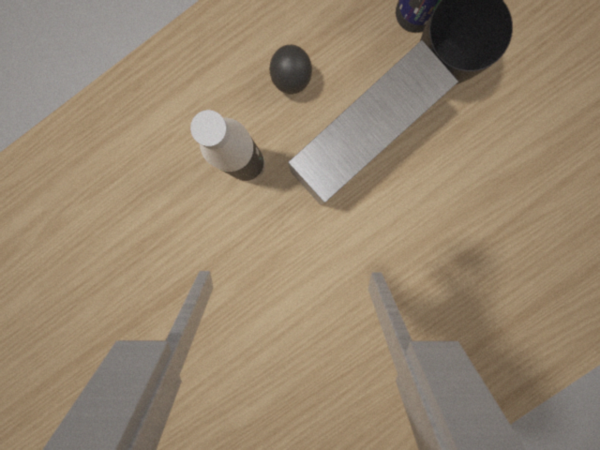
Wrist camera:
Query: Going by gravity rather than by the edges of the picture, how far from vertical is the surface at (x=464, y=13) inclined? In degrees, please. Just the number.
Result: 11
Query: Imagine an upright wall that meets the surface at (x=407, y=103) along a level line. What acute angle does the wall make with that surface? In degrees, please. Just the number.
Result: 90
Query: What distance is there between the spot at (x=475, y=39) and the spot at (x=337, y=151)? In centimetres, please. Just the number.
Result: 24.9
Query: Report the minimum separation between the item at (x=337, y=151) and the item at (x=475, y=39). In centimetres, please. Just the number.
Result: 0.4
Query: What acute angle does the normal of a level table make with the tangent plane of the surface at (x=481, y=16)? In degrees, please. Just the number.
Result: 9
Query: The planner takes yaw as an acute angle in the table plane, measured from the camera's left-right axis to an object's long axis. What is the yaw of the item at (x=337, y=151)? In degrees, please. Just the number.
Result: 42
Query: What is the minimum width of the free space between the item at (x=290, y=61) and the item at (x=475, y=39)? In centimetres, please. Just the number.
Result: 13.6
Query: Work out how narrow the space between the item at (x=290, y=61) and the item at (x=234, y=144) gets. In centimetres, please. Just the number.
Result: 7.9
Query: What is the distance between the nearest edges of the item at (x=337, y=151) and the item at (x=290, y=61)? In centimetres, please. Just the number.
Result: 6.7
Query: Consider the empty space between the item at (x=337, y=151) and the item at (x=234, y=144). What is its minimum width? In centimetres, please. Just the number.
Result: 3.8
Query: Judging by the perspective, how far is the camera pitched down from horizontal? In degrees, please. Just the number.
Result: 88
